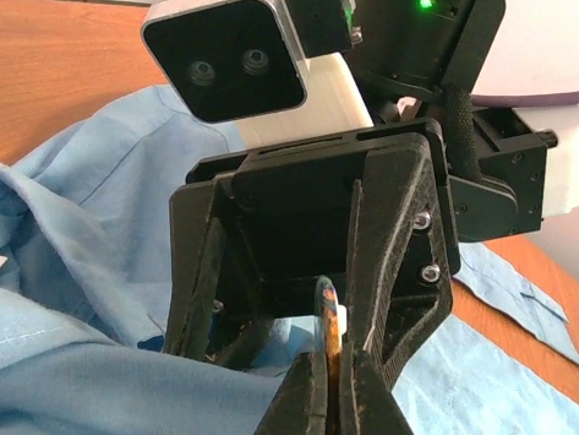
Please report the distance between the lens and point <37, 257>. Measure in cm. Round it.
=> about 21 cm
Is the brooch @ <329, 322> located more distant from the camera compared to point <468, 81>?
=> no
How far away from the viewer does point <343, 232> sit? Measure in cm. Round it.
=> about 17 cm
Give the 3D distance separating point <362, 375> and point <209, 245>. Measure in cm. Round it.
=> about 8 cm
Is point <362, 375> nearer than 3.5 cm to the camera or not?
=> no
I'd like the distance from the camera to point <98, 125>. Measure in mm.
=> about 291 mm
